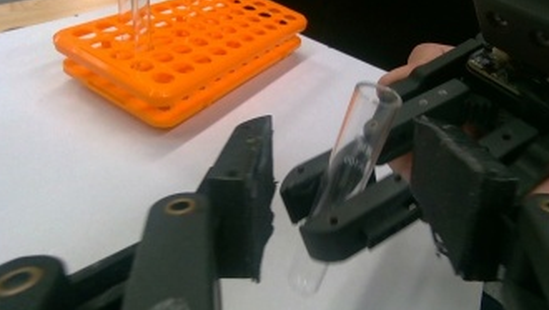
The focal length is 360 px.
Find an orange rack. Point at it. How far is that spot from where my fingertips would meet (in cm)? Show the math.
Where the fingertips would meet: at (339, 146), depth ~ 11.2 cm
Orange rack: at (223, 39), depth ~ 35.3 cm
Ahead = object depth - fingertip depth = 35.3 - 11.2 = 24.1 cm
Right of the fingertips ~ -9.1 cm
Down from the fingertips ~ -10.0 cm
Distance = sqrt(ahead**2 + right**2 + down**2) = sqrt(24.1**2 + (-9.1)**2 + (-10.0)**2) = 27.6 cm
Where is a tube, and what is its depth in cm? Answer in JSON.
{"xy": [375, 102], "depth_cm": 10.7}
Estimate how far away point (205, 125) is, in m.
0.325
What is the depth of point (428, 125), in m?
0.095
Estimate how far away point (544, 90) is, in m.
0.139
